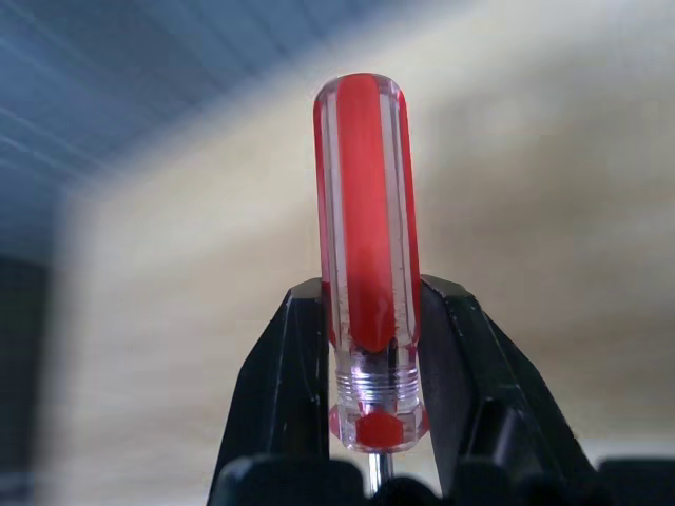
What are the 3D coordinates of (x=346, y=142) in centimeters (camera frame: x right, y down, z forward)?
(0.2, -2.5, 9.1)

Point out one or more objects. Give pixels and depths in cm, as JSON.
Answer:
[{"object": "slim red-handled screwdriver", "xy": [365, 253], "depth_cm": 9.1}]

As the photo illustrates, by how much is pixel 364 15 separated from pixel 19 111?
236 millimetres

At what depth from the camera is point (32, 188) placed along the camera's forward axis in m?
0.345

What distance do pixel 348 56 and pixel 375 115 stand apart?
0.614 feet

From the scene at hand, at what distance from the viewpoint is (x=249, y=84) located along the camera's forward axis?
270 millimetres

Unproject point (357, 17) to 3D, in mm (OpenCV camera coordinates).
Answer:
(11, -135, 233)

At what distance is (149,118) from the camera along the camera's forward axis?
0.949 ft

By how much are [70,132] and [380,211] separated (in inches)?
11.71

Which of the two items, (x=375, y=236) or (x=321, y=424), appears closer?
(x=321, y=424)

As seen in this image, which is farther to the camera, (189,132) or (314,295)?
(189,132)

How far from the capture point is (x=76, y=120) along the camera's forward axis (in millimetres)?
287

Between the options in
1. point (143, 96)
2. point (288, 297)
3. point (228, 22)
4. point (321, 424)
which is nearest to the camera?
point (321, 424)

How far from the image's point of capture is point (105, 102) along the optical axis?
10.82 inches

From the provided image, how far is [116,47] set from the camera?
0.240 metres

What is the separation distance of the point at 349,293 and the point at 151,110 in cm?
25.5

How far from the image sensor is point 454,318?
78 millimetres

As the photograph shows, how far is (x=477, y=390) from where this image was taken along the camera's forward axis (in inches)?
2.51
